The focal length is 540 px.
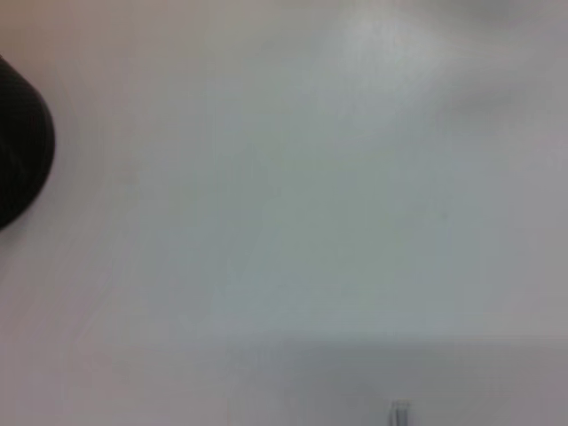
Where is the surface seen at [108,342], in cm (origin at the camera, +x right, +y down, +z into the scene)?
(-6.2, 4.7, 20.1)

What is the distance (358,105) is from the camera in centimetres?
21.6

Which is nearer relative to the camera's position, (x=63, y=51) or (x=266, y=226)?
(x=266, y=226)

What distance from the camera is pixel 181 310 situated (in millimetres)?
202

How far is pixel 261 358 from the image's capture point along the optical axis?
0.637 ft

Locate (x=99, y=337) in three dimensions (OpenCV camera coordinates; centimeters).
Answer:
(-6.6, 4.5, 20.2)

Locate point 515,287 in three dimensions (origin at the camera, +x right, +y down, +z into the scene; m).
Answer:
(0.084, 0.026, 0.193)

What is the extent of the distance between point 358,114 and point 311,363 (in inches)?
3.84

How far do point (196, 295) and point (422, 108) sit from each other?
11.4 centimetres

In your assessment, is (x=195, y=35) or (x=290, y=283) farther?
(x=195, y=35)

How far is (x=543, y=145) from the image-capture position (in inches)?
8.08

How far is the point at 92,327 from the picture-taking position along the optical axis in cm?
20.3

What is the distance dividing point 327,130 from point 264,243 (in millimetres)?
52

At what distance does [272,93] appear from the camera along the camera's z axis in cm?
22.1

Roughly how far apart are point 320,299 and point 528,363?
7.3 cm

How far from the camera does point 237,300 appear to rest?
20.1cm

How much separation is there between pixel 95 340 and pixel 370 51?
0.156 m

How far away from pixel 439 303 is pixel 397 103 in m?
0.079

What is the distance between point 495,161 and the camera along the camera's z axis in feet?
0.673

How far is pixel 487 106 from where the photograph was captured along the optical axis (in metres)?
0.211
